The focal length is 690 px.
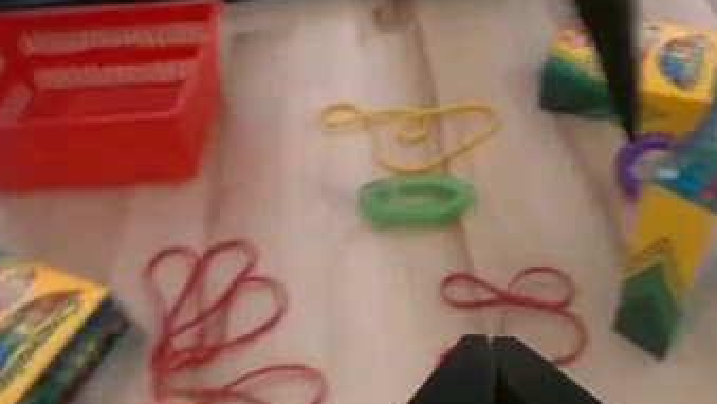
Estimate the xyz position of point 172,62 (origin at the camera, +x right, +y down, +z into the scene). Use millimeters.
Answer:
(-119, -90, 467)

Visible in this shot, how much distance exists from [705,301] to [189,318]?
9.79 inches

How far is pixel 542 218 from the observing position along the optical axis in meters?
0.36

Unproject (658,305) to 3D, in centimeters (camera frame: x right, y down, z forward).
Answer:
(12.4, 4.3, 26.9)

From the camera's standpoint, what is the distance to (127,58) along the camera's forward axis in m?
0.47

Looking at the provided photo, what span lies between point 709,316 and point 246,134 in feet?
0.94

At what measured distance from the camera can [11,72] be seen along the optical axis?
0.47 m

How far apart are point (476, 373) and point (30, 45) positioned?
460 mm

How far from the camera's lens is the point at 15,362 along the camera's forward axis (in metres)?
0.30

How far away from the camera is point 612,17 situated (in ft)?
0.70

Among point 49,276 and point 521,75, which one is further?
point 521,75

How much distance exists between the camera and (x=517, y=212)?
36.2cm

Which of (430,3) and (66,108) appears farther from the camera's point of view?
(430,3)

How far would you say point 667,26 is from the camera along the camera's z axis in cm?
41.3

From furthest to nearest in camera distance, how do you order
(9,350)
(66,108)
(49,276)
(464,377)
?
(66,108) → (49,276) → (9,350) → (464,377)

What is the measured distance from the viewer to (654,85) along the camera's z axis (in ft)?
1.24

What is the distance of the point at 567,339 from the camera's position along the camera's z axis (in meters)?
0.30

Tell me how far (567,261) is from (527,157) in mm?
79

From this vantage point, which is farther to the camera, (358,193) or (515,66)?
(515,66)

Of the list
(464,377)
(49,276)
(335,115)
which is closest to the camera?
(464,377)

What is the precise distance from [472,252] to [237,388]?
131 mm

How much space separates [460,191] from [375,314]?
8.6 centimetres

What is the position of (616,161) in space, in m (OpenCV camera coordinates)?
(0.144, -0.022, 0.369)
